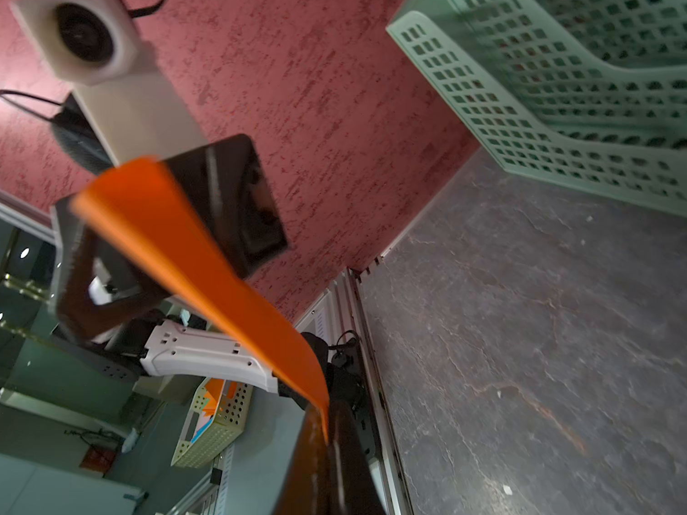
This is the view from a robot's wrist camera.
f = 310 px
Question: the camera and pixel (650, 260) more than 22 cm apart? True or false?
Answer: True.

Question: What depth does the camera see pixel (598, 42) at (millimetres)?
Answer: Roughly 406 mm.

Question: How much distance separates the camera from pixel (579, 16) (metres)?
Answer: Roughly 0.40 m.

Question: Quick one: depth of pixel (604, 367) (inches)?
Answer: Roughly 12 in.

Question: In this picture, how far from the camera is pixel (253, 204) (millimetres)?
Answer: Roughly 166 mm.

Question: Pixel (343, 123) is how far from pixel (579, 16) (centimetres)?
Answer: Roughly 36 cm.

